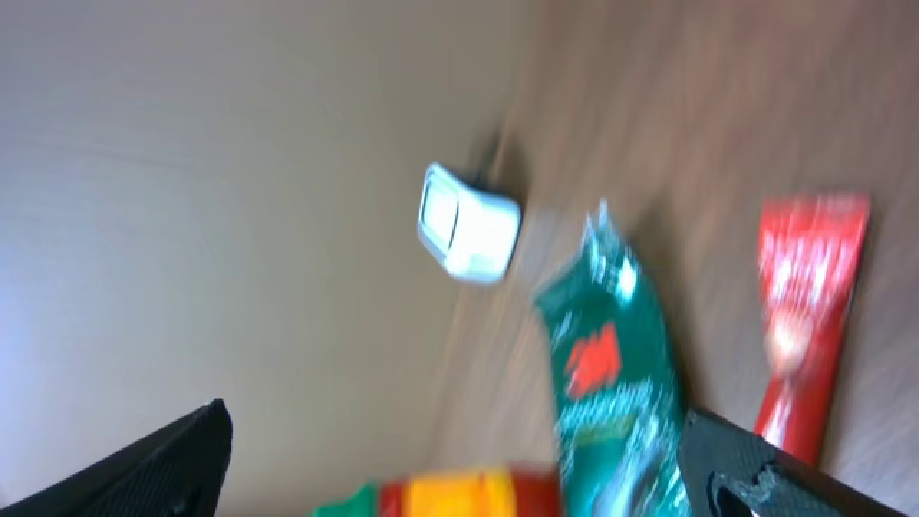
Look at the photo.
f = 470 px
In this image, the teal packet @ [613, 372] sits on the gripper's right.
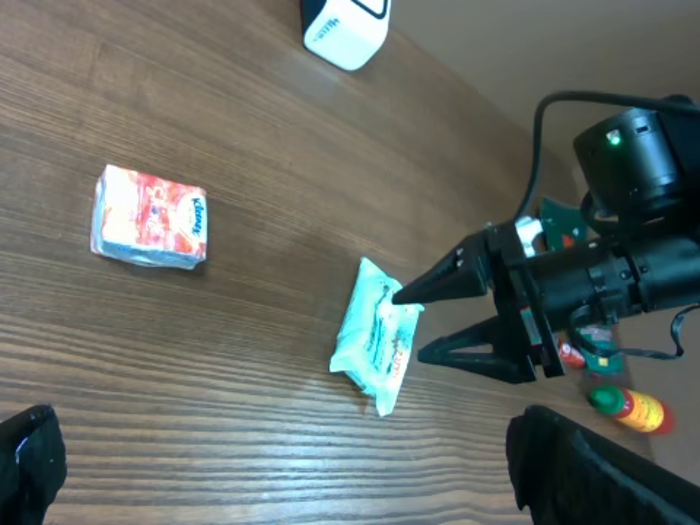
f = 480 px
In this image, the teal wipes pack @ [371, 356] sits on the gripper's right.
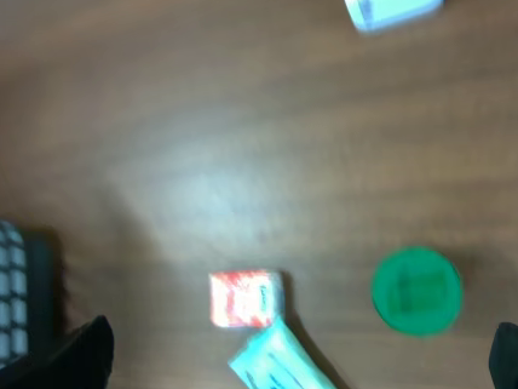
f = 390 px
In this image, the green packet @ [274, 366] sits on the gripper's left.
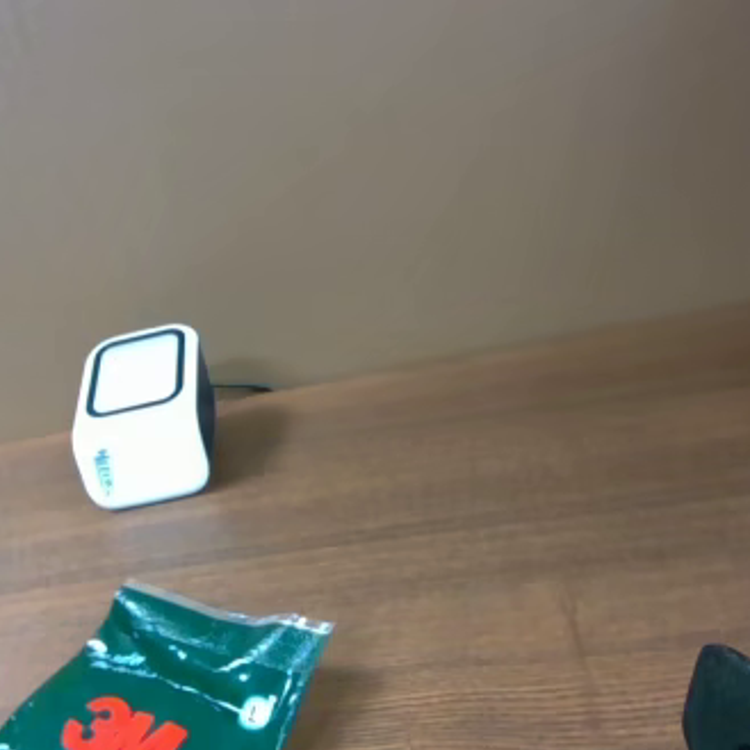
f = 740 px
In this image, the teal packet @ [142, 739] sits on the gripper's left.
